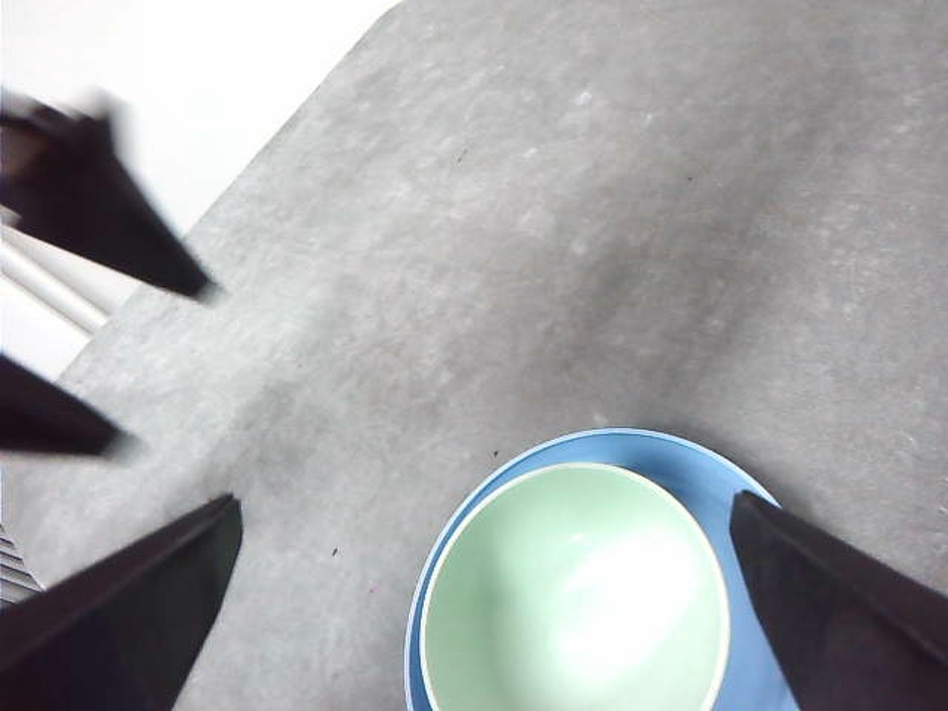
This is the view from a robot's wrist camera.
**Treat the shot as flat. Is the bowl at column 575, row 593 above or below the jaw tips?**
Below

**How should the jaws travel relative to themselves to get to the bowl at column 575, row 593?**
45 mm to the right, 165 mm down, 169 mm forward

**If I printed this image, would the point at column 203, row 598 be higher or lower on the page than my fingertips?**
Lower

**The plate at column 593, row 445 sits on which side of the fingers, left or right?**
Right

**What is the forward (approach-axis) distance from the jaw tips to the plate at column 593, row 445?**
Approx. 216 mm

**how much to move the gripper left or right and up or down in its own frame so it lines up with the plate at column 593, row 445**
58 mm to the right, 106 mm down

